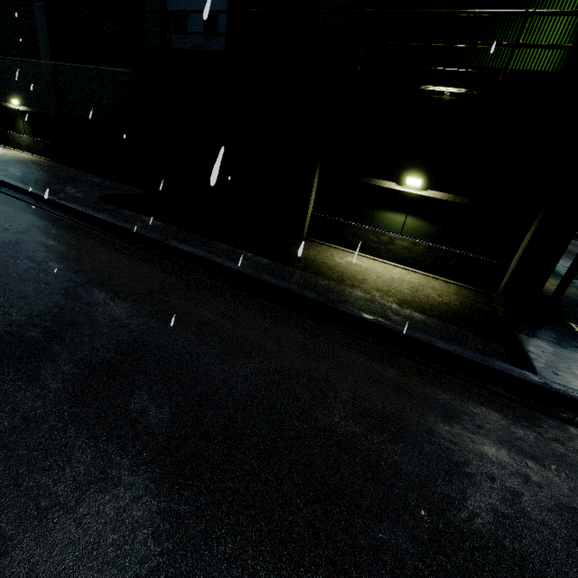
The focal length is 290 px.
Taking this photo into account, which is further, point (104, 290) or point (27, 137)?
point (27, 137)

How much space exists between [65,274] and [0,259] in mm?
1421

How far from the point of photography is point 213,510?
2.60 meters

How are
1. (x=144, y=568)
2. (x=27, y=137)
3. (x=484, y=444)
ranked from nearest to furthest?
(x=144, y=568) → (x=484, y=444) → (x=27, y=137)

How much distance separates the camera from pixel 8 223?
25.7ft

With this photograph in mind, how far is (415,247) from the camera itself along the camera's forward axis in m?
10.2

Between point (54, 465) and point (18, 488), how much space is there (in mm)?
261

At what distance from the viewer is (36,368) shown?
12.0ft

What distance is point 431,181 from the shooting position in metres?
9.46

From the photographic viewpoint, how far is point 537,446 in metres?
4.02

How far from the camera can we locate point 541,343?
6.48 metres

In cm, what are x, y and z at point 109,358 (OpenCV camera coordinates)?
(-251, 98, 404)

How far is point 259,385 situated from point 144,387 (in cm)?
150

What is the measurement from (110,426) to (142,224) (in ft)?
29.7

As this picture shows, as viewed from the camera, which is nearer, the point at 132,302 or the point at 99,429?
the point at 99,429

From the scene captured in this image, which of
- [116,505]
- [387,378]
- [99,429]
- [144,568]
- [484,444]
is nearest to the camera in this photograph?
[144,568]

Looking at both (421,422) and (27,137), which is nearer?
(421,422)

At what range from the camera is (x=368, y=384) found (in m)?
4.55

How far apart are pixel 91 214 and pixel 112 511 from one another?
29.8 feet

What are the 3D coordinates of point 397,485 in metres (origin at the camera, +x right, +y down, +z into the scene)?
(1.18, 2.13, 3.14)

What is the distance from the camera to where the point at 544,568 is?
267 centimetres

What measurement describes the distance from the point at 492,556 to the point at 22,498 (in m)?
4.20

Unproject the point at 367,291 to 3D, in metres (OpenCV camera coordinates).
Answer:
(2.23, 0.06, 8.26)
